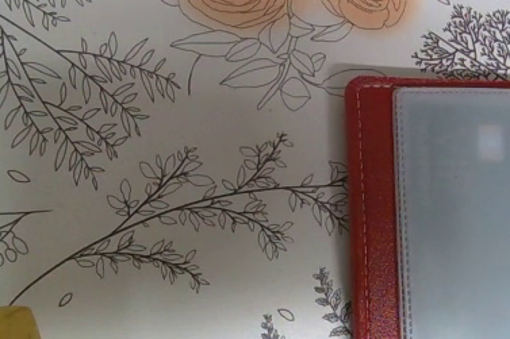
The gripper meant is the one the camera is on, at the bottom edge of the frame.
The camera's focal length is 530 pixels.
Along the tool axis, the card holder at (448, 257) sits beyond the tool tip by 5.6 cm.
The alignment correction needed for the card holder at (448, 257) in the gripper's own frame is 4.5 cm right and 3.0 cm down.
